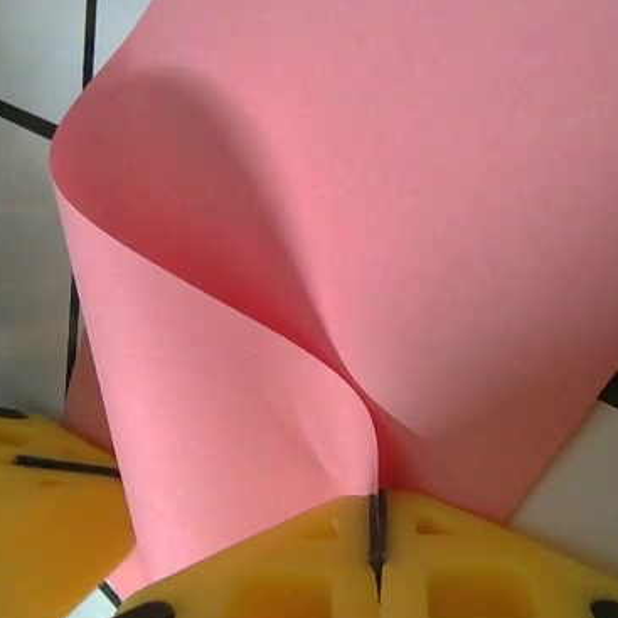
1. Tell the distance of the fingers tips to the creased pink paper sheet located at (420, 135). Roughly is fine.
approximately 2 inches
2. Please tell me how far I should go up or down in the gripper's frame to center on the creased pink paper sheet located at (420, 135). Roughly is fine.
up 2 inches
